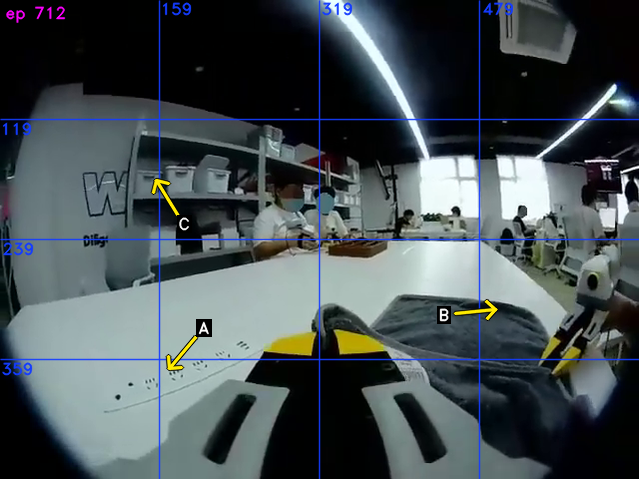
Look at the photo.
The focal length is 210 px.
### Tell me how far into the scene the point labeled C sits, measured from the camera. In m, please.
roughly 1.443m

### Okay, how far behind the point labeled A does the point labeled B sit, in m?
roughly 0.109m

